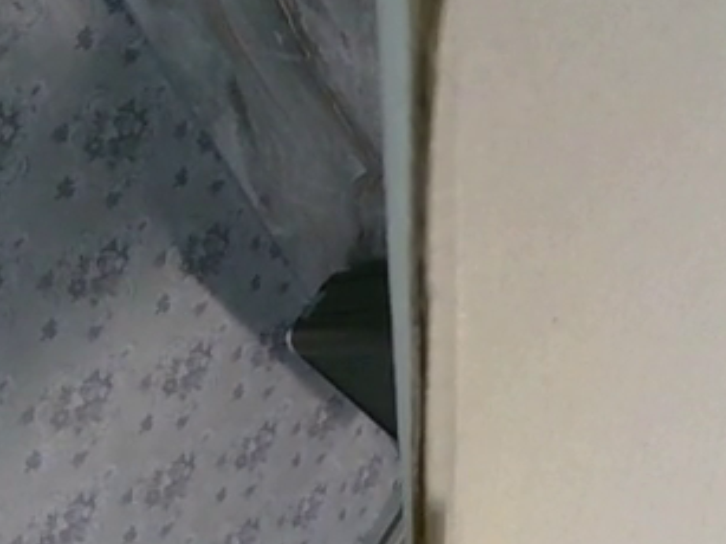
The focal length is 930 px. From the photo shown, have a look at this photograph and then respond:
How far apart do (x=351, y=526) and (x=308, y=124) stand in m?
0.52

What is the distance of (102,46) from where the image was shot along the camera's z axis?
0.55m

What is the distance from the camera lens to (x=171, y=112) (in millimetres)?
598

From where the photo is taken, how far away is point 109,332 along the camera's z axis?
0.61 meters

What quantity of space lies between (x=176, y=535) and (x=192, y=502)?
0.090 ft

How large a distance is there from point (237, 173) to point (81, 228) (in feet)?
0.34

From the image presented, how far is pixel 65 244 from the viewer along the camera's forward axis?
0.56 meters

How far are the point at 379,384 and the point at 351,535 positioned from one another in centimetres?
41.2

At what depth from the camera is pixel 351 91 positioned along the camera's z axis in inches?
17.69

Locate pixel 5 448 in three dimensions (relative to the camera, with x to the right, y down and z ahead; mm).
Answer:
(-216, 107, 570)

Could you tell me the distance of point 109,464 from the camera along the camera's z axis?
639 mm

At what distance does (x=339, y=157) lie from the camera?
509mm

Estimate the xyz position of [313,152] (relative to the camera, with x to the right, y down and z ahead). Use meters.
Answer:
(-0.027, -0.067, 0.520)

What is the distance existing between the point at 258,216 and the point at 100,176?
113 millimetres

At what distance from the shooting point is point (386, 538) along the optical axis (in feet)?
3.13

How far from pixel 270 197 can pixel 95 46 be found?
13.8 cm

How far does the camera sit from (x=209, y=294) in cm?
67.0

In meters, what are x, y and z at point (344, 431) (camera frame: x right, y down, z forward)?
(-0.017, 0.147, 0.854)
